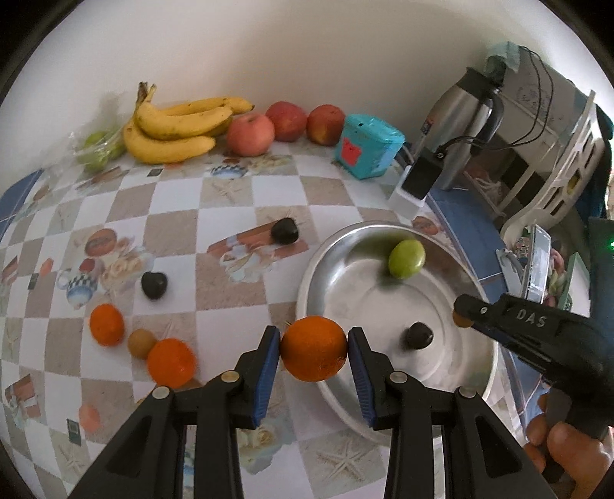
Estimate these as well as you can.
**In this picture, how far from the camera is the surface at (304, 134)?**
39.9 centimeters

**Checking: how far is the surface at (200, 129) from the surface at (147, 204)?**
13.3 centimeters

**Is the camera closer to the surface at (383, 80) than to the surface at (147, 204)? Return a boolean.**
False

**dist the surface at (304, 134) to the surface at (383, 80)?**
22.0 centimeters

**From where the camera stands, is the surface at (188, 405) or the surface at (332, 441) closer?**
The surface at (188, 405)

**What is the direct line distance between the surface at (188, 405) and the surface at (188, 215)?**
22.8 centimeters

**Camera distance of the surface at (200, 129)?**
26.9 centimeters

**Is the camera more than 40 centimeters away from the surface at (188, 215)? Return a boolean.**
False

